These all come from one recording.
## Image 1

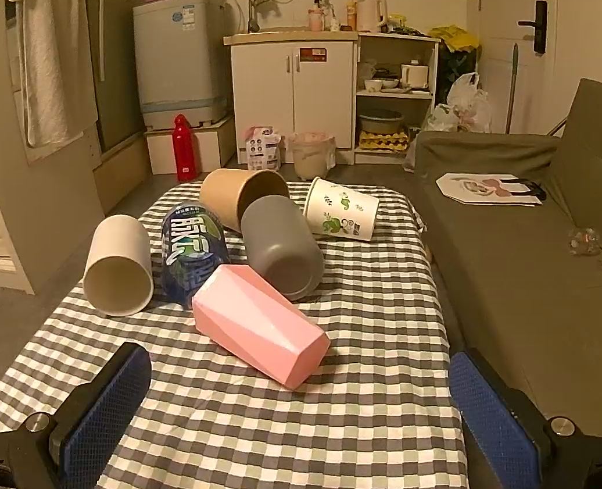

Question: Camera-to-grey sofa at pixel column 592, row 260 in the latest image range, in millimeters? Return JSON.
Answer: {"answer_mm": 703}

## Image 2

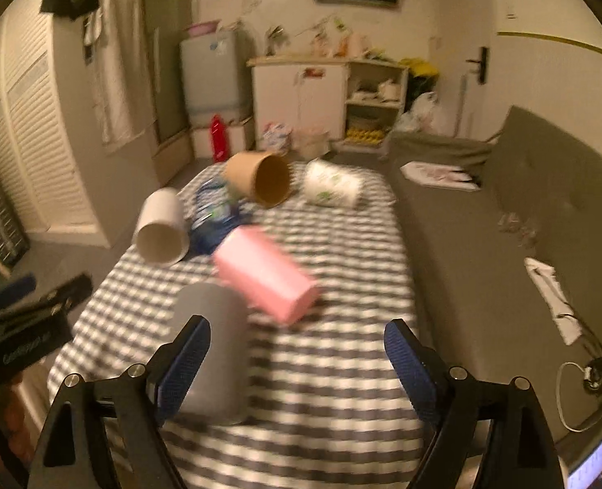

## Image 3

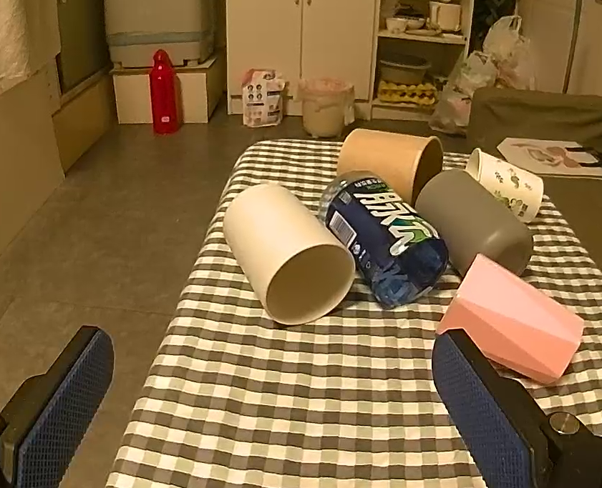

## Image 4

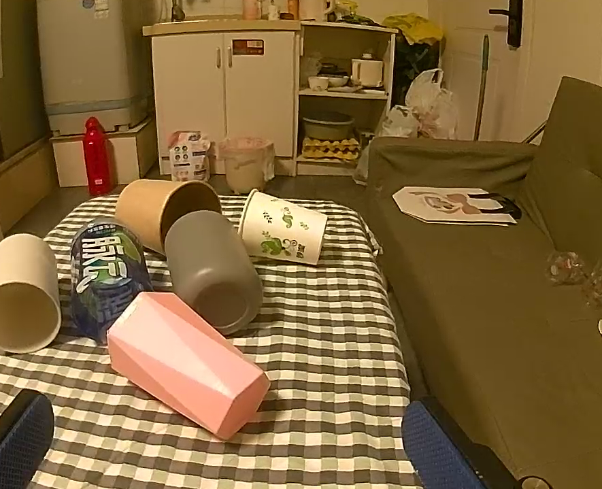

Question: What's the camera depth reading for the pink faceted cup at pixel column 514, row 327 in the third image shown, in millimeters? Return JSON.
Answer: {"answer_mm": 261}

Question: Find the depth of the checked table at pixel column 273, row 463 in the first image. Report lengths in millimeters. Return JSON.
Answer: {"answer_mm": 203}

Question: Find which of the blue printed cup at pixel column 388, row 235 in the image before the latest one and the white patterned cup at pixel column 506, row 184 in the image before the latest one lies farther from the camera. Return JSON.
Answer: {"answer": "white patterned cup"}

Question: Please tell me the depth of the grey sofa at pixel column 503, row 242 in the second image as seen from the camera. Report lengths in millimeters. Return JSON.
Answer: {"answer_mm": 644}

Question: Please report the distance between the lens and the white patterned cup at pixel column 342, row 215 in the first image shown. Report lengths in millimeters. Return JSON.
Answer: {"answer_mm": 409}

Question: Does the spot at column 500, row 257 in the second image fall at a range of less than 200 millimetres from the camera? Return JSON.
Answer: {"answer": false}

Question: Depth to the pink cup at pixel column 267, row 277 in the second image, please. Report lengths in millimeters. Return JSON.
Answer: {"answer_mm": 222}

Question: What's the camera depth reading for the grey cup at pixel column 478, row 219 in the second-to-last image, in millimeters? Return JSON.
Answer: {"answer_mm": 340}

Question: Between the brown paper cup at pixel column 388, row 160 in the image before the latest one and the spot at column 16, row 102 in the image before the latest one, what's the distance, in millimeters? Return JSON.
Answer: {"answer_mm": 1277}

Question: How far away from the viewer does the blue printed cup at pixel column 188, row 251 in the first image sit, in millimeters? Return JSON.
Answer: {"answer_mm": 303}

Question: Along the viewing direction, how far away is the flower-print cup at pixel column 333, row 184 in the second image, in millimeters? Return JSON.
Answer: {"answer_mm": 367}

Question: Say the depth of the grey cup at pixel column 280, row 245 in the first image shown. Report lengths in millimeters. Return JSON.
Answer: {"answer_mm": 317}

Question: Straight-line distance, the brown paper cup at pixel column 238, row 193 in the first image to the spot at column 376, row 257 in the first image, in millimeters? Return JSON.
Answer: {"answer_mm": 173}

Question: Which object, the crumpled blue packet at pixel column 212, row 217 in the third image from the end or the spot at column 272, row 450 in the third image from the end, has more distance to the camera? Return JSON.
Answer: {"answer": "crumpled blue packet at pixel column 212, row 217 in the third image from the end"}

